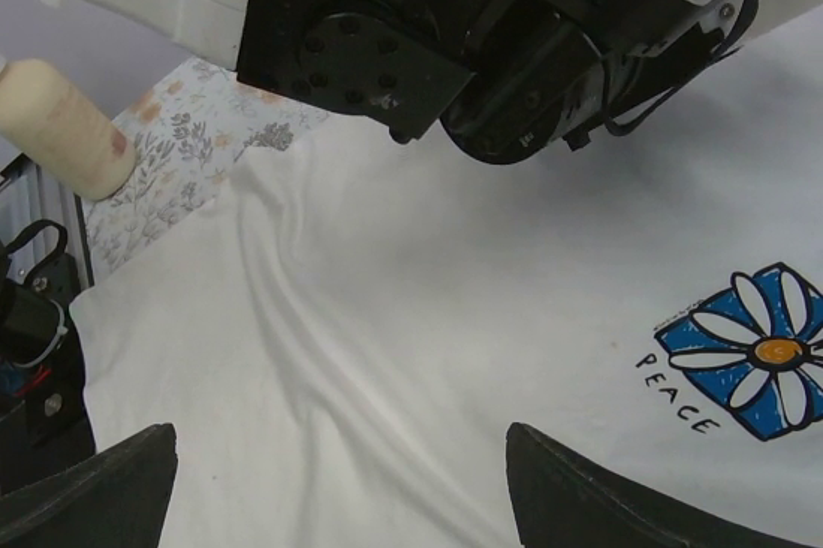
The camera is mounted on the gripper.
Compared with the fingertips, the printed daisy square sits off to the side by 188 mm right.
The approach depth from the fingertips to the printed daisy square is about 99 mm.
Along the gripper's pointing direction, the white T-shirt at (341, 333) lies ahead of the fingertips by 176 mm.
